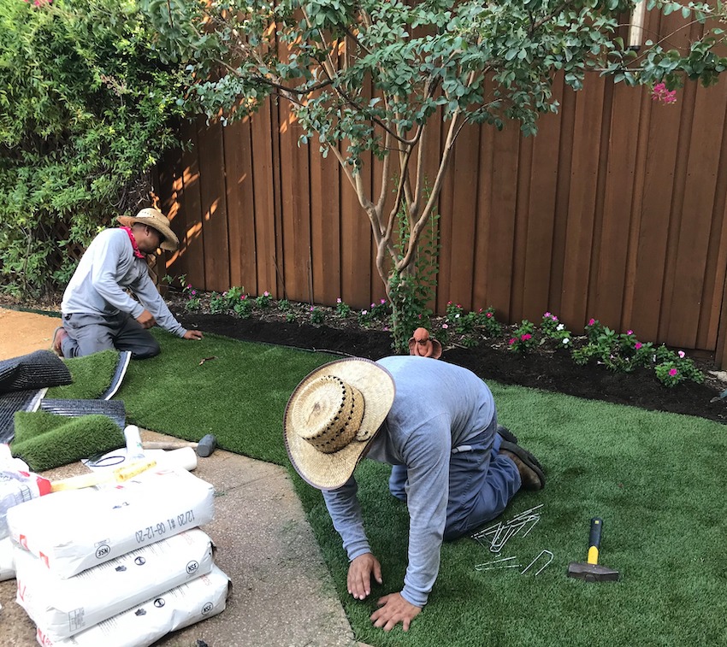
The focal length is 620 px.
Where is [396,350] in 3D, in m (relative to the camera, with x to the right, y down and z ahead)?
(0.25, 0.21, 4.63)

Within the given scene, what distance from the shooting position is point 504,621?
2.05m

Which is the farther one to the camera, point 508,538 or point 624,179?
point 624,179

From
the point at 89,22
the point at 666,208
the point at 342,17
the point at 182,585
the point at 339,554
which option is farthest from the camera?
the point at 89,22

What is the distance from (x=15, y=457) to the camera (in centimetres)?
297

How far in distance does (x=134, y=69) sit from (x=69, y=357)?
2763 mm

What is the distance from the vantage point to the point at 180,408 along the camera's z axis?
3.86m

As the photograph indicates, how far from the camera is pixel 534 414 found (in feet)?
12.0

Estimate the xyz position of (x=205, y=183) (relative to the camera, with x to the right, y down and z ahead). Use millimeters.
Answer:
(-1639, -1457, 6406)

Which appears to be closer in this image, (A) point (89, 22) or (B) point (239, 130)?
(A) point (89, 22)

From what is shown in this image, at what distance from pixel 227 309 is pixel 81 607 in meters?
4.50

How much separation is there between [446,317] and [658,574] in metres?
3.10

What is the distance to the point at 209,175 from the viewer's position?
251 inches

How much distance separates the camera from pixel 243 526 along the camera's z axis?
2637mm

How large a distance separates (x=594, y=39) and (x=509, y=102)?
4.97ft

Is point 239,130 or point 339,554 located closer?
point 339,554

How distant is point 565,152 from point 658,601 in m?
3.33

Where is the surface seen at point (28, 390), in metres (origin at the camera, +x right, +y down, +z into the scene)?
(-2.05, 0.41, 3.78)

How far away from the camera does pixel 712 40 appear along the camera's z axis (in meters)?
2.88

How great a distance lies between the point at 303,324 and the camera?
18.3 ft

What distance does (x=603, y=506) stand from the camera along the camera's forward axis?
8.90 ft

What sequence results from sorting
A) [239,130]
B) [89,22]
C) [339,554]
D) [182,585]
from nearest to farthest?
1. [182,585]
2. [339,554]
3. [89,22]
4. [239,130]

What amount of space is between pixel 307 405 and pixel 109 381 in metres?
2.64
